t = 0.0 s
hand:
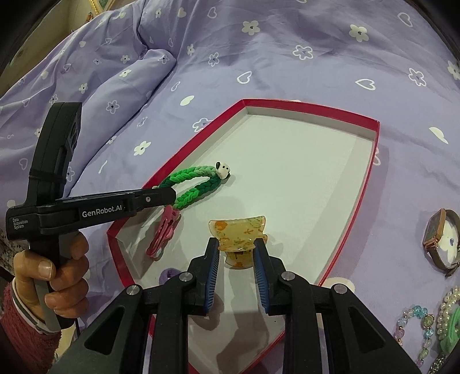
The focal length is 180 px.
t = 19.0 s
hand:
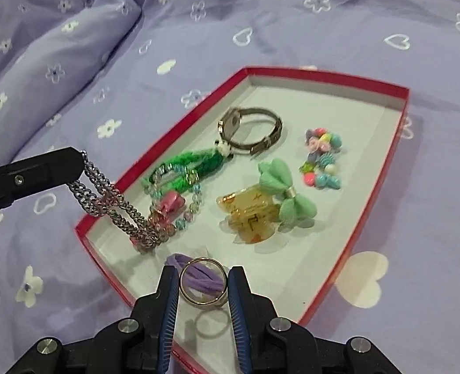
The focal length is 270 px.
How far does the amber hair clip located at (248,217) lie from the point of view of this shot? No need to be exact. 19 cm.
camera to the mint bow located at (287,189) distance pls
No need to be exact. 18 cm.
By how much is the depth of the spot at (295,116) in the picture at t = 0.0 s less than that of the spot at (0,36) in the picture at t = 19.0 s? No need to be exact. 23 cm.
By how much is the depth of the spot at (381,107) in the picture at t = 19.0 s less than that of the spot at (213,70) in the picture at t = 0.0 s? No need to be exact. 13 cm.
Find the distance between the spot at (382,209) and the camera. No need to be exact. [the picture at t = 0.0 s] 11 cm.
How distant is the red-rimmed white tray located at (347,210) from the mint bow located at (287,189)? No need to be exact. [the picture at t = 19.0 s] 5 cm.
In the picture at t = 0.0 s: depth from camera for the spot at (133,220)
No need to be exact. 20 cm.
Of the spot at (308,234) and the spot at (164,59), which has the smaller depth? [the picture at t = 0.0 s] The spot at (308,234).
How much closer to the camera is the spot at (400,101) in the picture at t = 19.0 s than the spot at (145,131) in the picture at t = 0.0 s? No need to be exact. 14 cm.
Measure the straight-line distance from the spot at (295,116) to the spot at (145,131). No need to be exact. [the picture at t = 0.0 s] 33 cm.
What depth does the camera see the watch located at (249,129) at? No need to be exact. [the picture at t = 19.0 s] 28 cm.
